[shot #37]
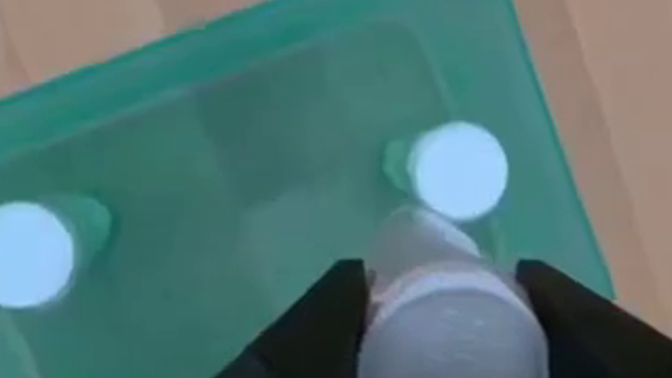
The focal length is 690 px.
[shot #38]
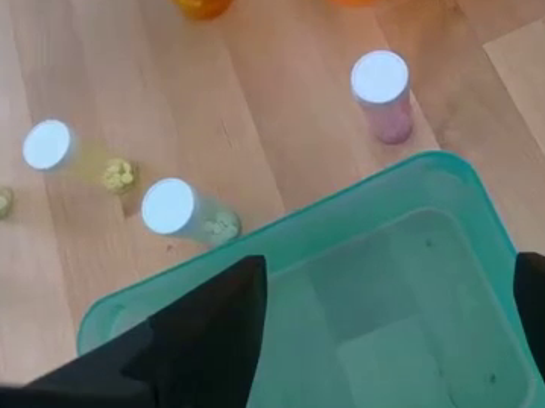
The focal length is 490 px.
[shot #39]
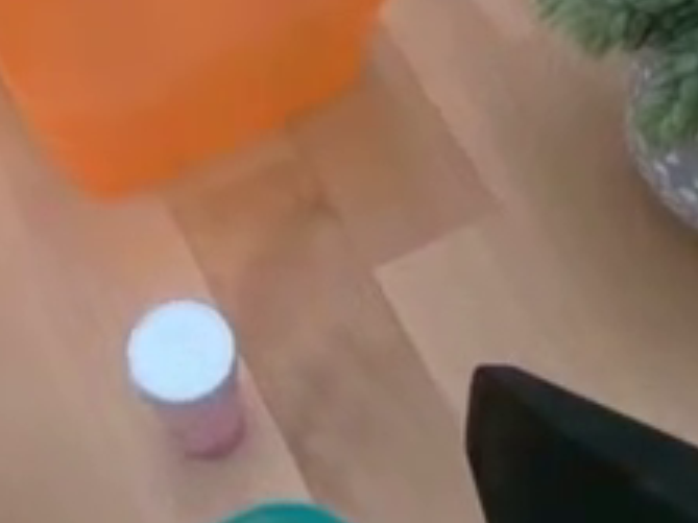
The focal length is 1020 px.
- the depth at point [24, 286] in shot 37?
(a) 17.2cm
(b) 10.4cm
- a
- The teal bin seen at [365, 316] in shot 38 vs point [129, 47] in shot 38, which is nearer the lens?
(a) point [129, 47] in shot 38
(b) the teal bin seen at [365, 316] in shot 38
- b
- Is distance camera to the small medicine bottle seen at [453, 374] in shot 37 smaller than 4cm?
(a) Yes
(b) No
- b
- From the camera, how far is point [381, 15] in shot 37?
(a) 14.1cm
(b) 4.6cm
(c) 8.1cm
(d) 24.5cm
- d
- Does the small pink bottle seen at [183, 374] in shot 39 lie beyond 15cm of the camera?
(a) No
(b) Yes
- b
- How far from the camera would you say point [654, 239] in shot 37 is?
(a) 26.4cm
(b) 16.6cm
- a
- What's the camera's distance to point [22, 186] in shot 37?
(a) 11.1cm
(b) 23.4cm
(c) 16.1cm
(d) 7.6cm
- b
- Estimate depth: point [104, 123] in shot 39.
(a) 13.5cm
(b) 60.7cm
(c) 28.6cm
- c
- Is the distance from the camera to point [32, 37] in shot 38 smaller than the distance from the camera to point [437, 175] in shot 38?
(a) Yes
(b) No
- b
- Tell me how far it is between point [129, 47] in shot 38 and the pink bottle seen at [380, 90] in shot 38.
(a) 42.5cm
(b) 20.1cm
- b
